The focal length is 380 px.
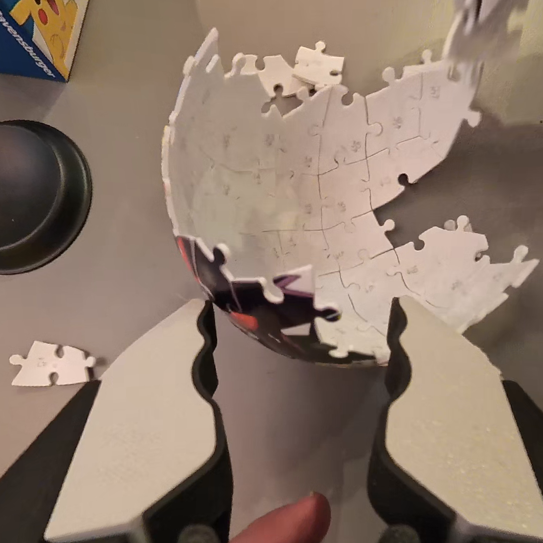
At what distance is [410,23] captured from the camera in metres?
0.241

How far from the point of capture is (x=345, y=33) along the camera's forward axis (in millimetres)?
245

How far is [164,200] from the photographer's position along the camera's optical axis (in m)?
0.230

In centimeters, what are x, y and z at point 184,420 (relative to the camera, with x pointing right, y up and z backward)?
(-1.8, -3.1, -7.7)

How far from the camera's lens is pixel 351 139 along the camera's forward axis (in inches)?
7.64

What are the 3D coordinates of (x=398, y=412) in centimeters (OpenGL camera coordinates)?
(2.7, -3.0, -7.5)

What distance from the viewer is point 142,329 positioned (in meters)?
0.211

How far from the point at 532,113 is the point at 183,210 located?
0.204 meters

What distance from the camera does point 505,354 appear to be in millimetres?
184

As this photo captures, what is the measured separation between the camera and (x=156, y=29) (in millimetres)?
261

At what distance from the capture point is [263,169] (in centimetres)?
17.9

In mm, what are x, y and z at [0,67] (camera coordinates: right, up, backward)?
(-155, 113, -258)

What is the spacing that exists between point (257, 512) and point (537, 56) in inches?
11.45

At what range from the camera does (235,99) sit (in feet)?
0.527

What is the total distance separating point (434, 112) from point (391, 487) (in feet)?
0.540
